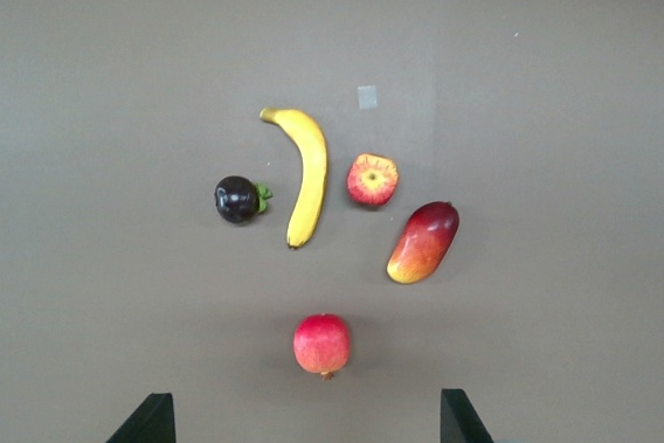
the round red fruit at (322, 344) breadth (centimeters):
7.6
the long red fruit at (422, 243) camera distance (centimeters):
57.2
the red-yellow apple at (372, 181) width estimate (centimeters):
6.2
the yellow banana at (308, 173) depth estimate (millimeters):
594
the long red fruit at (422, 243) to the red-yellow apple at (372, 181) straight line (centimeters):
10.1
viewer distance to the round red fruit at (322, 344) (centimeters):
57.6
